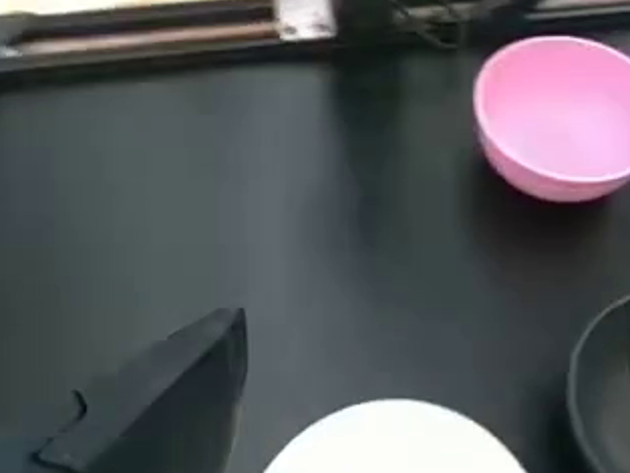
how much deeper in the frame is the point at (393,23) than the point at (240,258) 3.9 in.
Need the farther of the point at (518,216) and the point at (413,37) from the camera. The point at (413,37).
What distance is there between the point at (123,121) and the point at (518,216)? 14.2 in.
